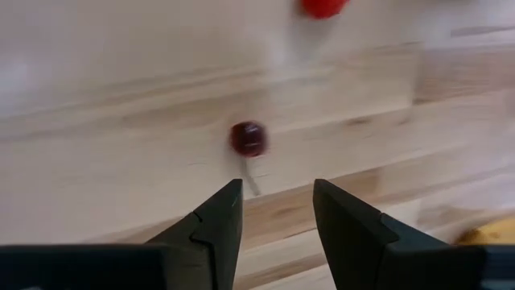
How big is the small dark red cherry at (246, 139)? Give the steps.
True size ≈ 2.0 cm
Edges: (230, 139), (266, 139)
Apparent size = 266 - 230 = 36 px
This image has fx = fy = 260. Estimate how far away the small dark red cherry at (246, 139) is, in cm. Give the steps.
Depth = focal length * true size / apparent size = 260 * 2.0 / 36 = 14.4 cm
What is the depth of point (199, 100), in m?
0.138
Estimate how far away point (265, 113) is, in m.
0.152
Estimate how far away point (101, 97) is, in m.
0.124
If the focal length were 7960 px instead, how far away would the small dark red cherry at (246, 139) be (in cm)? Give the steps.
Depth = focal length * true size / apparent size = 7960 * 2.0 / 36 = 442.2 cm
